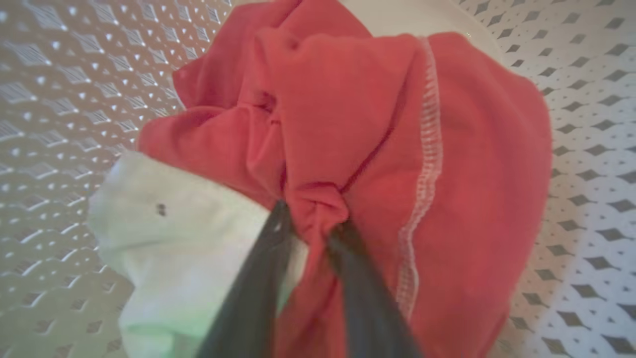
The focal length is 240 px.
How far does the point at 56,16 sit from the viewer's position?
0.072m

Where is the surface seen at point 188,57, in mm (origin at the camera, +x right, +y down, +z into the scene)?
(-70, -62, 132)

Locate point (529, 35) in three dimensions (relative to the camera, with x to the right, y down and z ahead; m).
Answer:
(0.115, -0.073, 0.125)

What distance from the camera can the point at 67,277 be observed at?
10.7 cm

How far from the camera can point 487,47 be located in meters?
0.143

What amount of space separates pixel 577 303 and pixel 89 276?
21.9cm

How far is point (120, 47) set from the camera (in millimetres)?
97

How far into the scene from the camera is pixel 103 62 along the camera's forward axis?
0.094 m

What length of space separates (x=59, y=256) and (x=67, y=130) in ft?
0.191

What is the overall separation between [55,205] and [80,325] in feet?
0.190

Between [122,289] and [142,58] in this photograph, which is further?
[122,289]

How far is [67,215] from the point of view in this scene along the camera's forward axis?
0.340ft

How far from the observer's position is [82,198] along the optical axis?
10.9 cm

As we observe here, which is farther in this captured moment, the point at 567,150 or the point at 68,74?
the point at 567,150

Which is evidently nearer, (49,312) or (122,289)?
(49,312)

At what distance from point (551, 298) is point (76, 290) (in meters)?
0.214

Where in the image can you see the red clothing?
(347, 125)

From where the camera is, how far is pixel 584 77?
110 mm
